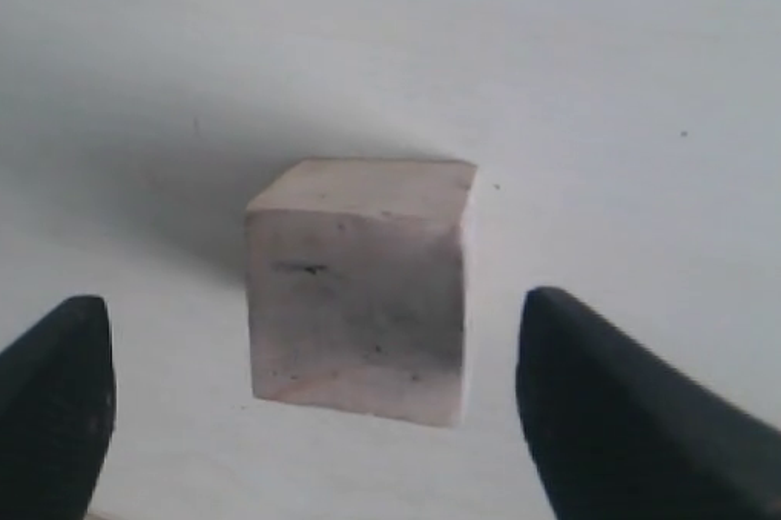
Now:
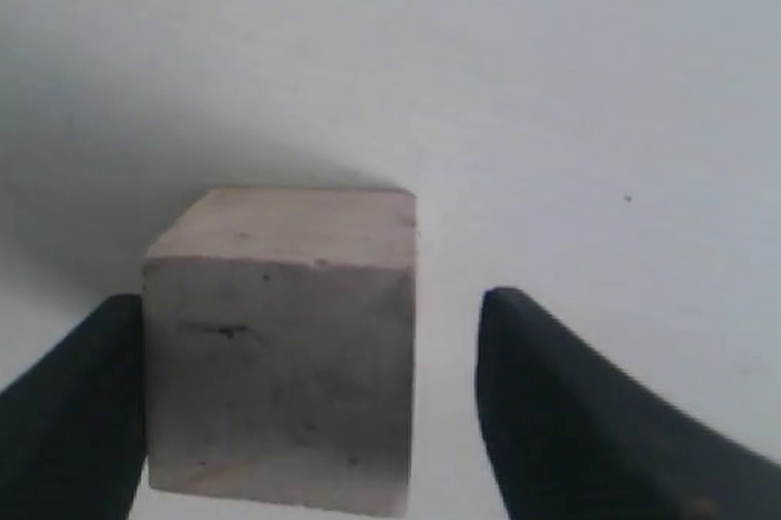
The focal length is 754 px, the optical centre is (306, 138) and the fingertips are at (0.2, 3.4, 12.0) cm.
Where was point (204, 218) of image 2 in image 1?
[294, 182]
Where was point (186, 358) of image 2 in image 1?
[279, 291]
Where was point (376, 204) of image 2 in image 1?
[439, 172]
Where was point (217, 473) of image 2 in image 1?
[305, 385]
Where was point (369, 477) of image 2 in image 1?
[427, 393]
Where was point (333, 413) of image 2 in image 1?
[397, 338]
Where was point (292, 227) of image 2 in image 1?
[364, 184]
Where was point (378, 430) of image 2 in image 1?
[433, 353]
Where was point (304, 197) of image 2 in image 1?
[381, 166]
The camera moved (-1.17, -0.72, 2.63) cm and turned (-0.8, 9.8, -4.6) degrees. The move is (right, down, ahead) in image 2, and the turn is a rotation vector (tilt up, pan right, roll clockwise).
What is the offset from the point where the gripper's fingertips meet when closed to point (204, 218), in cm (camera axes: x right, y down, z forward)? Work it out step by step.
Match in image 1: (294, 182)
Lens distortion: small
With the camera's turn undone = (294, 182) rotated by (0.8, -9.8, 4.6) degrees = (160, 166)
Disparity in y = 166 - 218 = -52 px
Pixels from centre = 166 - 138 = 28 px
Depth = (focal length · move down - pixels from centre · move ahead) / disparity = (754 · (-0.72) - 28 · 2.63) / (-52) = (-542.88 - 73.64) / (-52) = -616.52 / (-52) = 11.9 cm
Right of the camera = (x - centre x) · depth / focal length = (204 - 306) · 11.9 / 754 = -1.6 cm
Down from the camera = (y - centre y) · depth / focal length = (218 - 138) · 11.9 / 754 = 1.3 cm
From the fingertips = (right, down, depth) - fingertips = (-1.6, 1.3, 11.9) - (0.2, 3.4, 12.0) = (-1.8, -2.1, -0.1) cm
Between the fingers? no
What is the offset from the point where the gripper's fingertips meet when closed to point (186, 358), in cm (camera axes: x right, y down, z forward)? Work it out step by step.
Match in image 1: (279, 291)
Lens distortion: small
With the camera's turn undone = (279, 291) rotated by (0.8, -9.8, 4.6) degrees = (136, 275)
Disparity in y = 275 - 358 = -83 px
Pixels from centre = 275 - 138 = 137 px
Depth = (focal length · move down - pixels from centre · move ahead) / disparity = (754 · (-0.72) - 137 · 2.63) / (-83) = (-542.88 - 360.31) / (-83) = -903.19 / (-83) = 10.9 cm
Right of the camera = (x - centre x) · depth / focal length = (186 - 306) · 10.9 / 754 = -1.7 cm
Down from the camera = (y - centre y) · depth / focal length = (358 - 138) · 10.9 / 754 = 3.2 cm
From the fingertips = (right, down, depth) - fingertips = (-1.7, 3.2, 10.9) - (0.2, 3.4, 12.0) = (-1.9, -0.2, -1.1) cm
Between the fingers? yes
